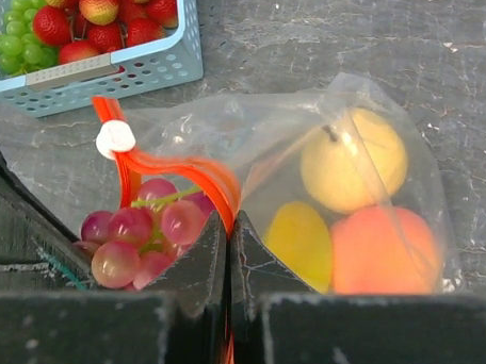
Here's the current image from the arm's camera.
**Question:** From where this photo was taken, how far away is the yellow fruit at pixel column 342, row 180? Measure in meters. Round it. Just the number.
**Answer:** 0.33

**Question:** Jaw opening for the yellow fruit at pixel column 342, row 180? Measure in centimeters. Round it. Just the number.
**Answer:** 9

